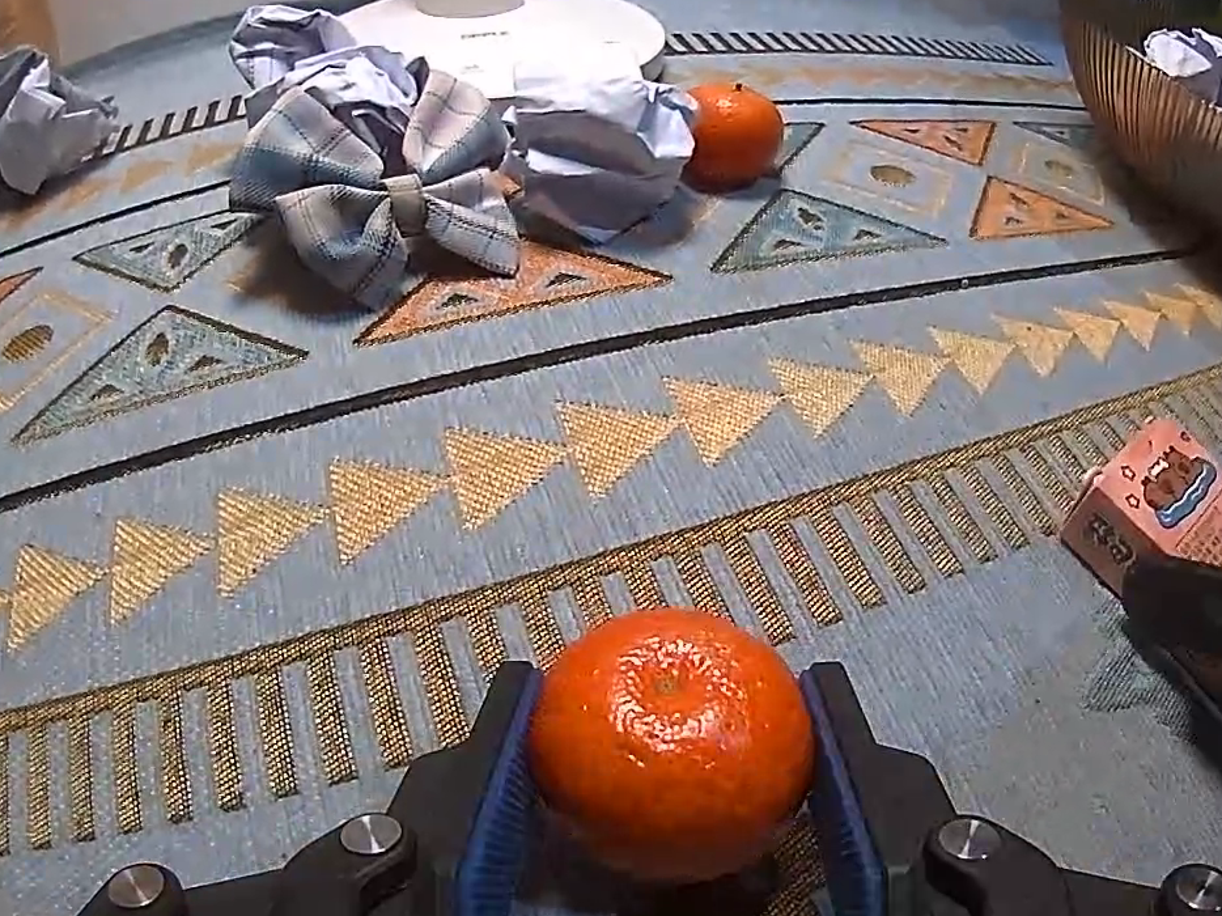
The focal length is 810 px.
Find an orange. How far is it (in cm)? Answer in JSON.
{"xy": [670, 734], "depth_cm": 9.6}
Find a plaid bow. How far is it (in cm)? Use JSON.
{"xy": [357, 179], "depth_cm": 19.1}
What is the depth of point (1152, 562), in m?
0.15
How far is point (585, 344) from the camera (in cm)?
19.9
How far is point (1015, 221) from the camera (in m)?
0.27
